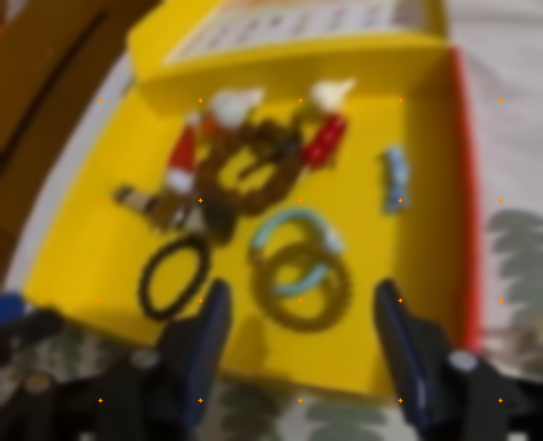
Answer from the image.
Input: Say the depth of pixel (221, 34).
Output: 0.388 m, roughly.
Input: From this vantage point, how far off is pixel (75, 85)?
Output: Roughly 1.042 m.
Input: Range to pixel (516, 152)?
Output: Estimated at 0.240 m.
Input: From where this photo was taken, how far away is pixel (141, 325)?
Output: The depth is 0.272 m.
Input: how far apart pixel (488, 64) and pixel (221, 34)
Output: About 0.287 m apart.
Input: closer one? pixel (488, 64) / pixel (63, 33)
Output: Pixel (488, 64) is nearer.
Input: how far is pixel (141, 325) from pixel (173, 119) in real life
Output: Looks like 0.237 m.
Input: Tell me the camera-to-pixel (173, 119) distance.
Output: Its depth is about 0.407 m.
